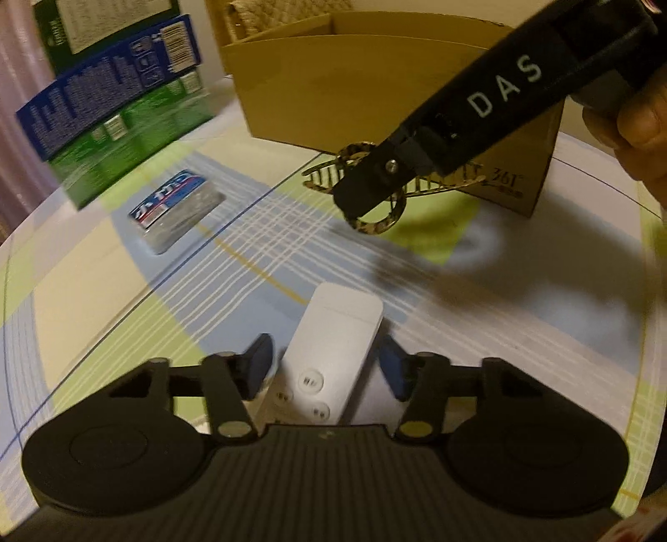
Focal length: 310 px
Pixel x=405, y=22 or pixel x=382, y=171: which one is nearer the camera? Pixel x=382, y=171
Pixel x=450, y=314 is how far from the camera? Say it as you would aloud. One hundred eighty millimetres
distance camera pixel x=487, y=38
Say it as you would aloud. Two hundred seventy-two millimetres
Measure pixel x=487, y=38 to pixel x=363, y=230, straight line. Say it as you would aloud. Three hundred forty-six millimetres
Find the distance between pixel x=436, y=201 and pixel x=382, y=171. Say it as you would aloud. One hundred fifty-one millimetres
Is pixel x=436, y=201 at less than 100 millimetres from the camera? No
